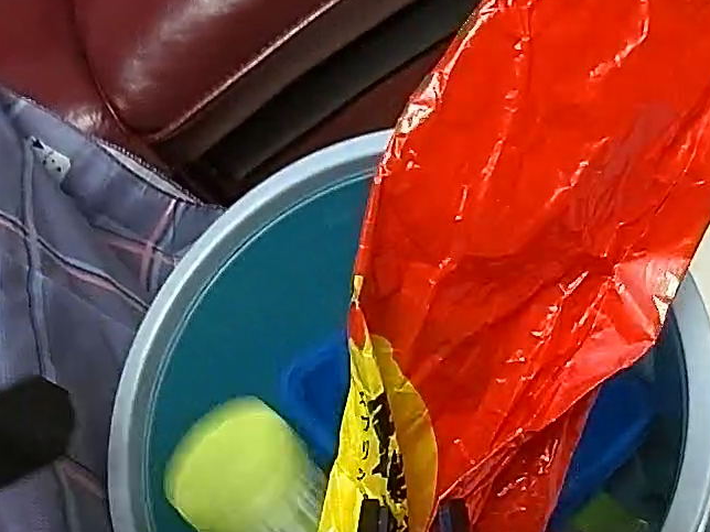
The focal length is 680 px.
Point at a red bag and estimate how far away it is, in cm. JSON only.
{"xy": [552, 177], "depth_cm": 11.6}
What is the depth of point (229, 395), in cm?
31.5
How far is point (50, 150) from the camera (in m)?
0.45
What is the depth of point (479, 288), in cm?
12.0
